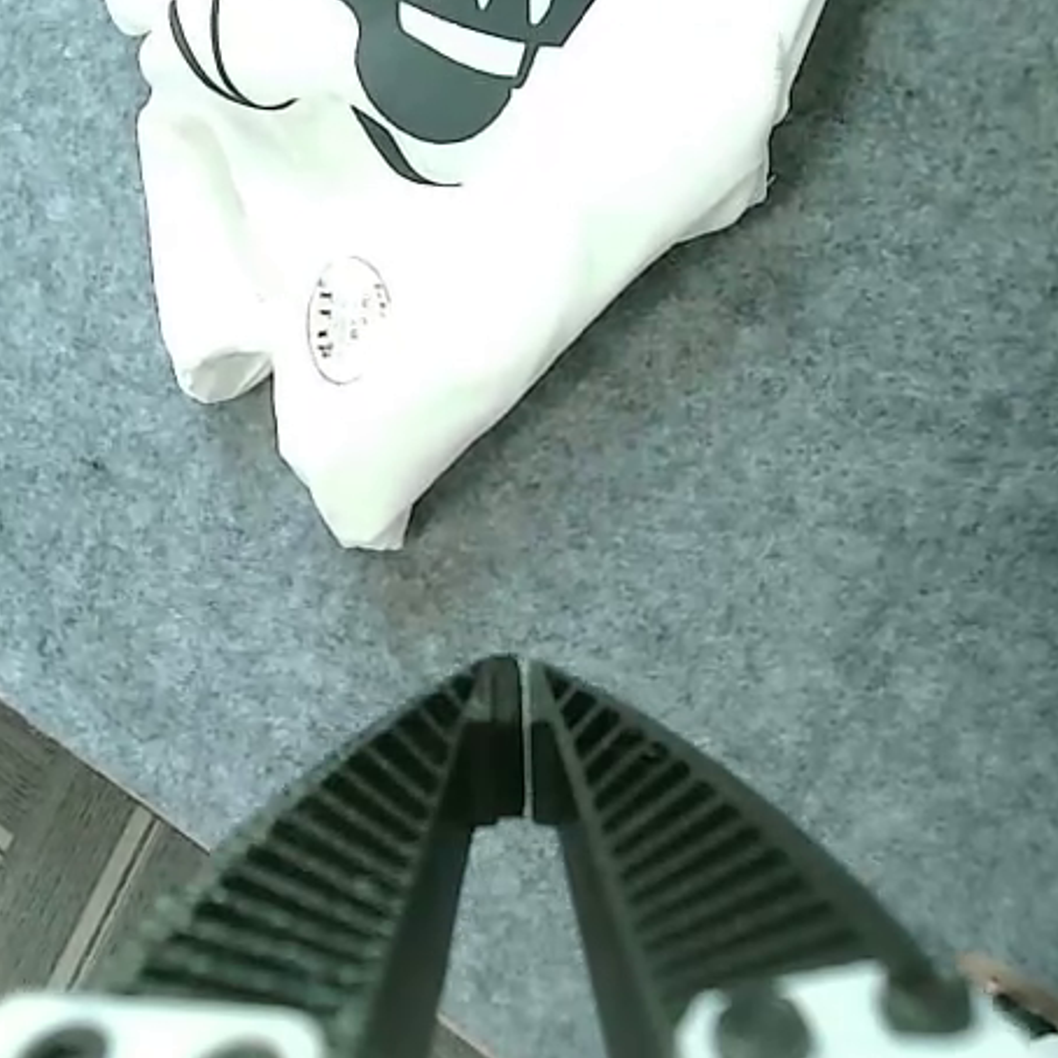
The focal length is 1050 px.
Measured end to end, the small round label is approximately 2.5cm.
Measured from the camera, the white shirt is 21.1cm away.
